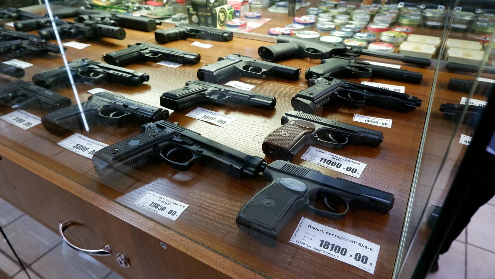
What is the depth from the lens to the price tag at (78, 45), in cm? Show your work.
Edge pixels: (62, 44), (90, 45)
Actual size parallel to the image plane ≈ 8.5 cm
Apparent size = √((90 − 62)² + (45 − 44)²) = 28 px
Focal length ≈ 300 px
Depth = focal length × actual size ÷ apparent size = 300 × 8.5 ÷ 28 = 91.1 cm
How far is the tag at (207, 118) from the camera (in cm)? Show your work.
Edge pixels: (191, 111), (231, 123)
Actual size parallel to the image plane ≈ 7.4 cm
Apparent size = √((231 − 191)² + (123 − 111)²) = 42 px
Depth = focal length × actual size ÷ apparent size = 300 × 7.4 ÷ 42 = 52.9 cm
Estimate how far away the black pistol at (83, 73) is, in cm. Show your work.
Edge pixels: (32, 80), (149, 75)
Actual size parallel to the image plane ≈ 25.5 cm
Apparent size = √((149 − 32)² + (80 − 75)²) = 117 px
Depth = focal length × actual size ÷ apparent size = 300 × 25.5 ÷ 117 = 65.4 cm
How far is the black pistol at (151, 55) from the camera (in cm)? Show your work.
Edge pixels: (102, 56), (198, 54)
Actual size parallel to the image plane ≈ 24.5 cm
Apparent size = √((198 − 102)² + (56 − 54)²) = 96 px
Depth = focal length × actual size ÷ apparent size = 300 × 24.5 ÷ 96 = 76.6 cm
